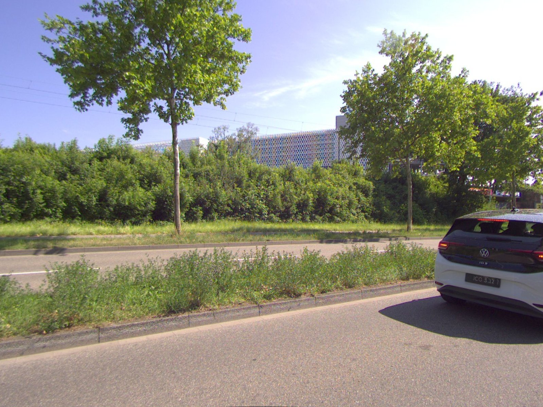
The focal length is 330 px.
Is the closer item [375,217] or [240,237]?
[240,237]

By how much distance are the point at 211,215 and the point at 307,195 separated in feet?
30.5

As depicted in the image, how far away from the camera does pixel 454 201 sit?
1729 inches

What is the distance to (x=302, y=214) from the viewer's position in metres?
30.5

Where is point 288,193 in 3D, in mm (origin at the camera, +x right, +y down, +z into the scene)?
(1607, -858, 31192)

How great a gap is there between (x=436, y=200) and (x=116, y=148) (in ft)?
131

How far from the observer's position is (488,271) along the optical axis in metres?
4.16

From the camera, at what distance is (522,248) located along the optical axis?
4.02 m

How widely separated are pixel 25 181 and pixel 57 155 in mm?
3754

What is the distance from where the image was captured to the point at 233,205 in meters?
27.4

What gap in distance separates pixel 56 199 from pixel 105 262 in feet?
50.3

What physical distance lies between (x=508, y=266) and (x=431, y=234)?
107cm

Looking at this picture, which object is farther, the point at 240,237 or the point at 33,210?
the point at 33,210

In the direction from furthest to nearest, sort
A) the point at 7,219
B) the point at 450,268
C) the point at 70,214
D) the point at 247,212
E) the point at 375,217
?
the point at 375,217 > the point at 247,212 > the point at 70,214 > the point at 7,219 > the point at 450,268

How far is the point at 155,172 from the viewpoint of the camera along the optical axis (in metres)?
26.8

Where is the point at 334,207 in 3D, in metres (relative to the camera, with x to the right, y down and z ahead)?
(5.93, 0.34, 31.70)

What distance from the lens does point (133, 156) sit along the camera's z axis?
28.9 m

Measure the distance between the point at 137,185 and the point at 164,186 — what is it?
9.63 ft

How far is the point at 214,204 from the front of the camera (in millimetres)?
26638

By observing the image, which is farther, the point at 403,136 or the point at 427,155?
the point at 427,155

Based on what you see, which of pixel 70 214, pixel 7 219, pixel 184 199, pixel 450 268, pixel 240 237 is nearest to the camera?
pixel 450 268

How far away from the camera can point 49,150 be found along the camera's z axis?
23.0 metres

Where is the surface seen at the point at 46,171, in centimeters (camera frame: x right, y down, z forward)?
(-1482, -200, 2164)
